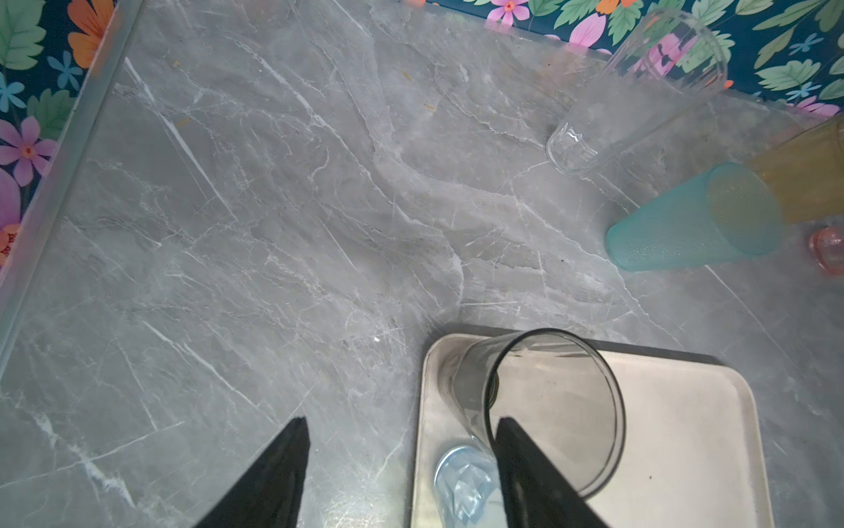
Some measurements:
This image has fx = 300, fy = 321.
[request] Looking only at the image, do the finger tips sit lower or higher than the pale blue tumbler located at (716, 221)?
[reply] Lower.
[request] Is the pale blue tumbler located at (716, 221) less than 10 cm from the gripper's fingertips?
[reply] No.
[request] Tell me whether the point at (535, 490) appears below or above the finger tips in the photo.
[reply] Below.
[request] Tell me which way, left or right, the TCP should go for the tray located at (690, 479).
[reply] right
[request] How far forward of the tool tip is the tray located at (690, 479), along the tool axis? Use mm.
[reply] 120
